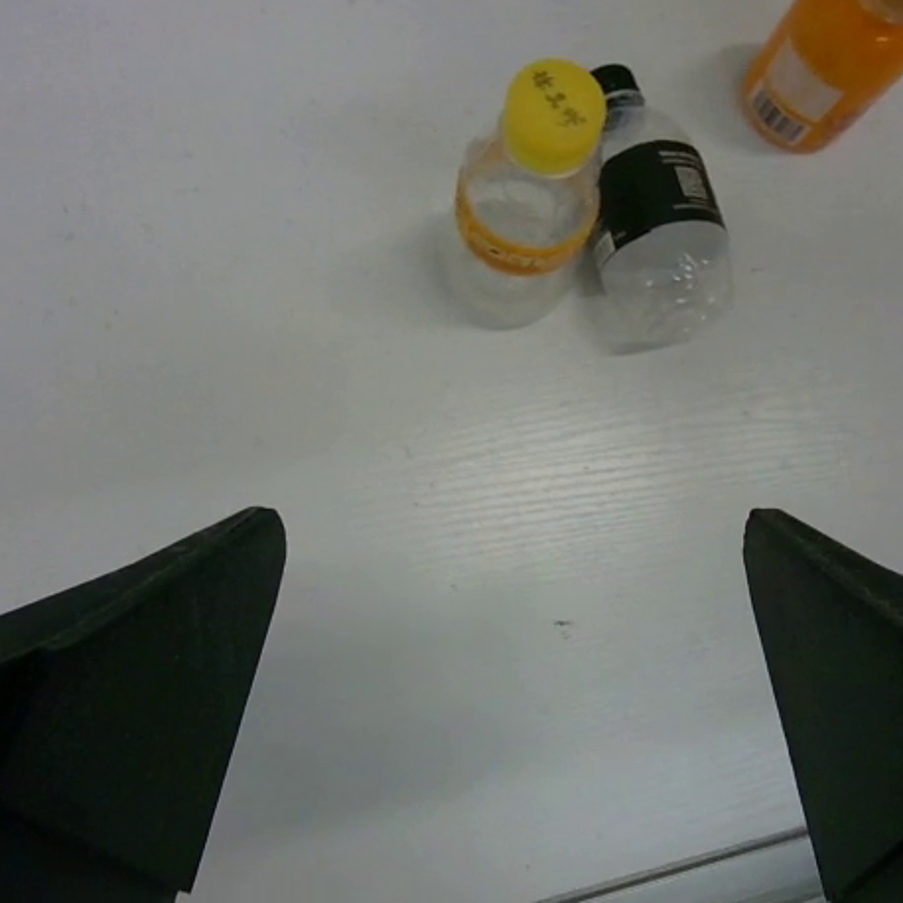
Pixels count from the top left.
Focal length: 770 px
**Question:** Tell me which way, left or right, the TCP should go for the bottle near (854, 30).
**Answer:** Right.

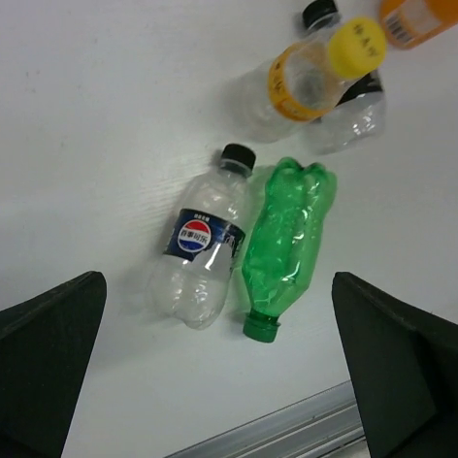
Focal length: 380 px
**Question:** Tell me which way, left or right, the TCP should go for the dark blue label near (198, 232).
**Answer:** Left.

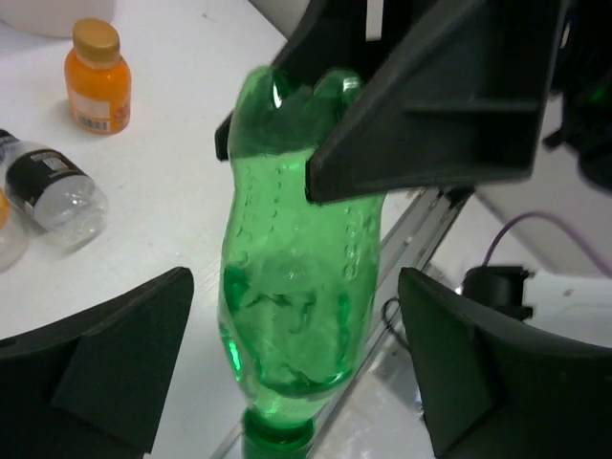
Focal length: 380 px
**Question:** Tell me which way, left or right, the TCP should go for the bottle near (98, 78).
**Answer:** Left.

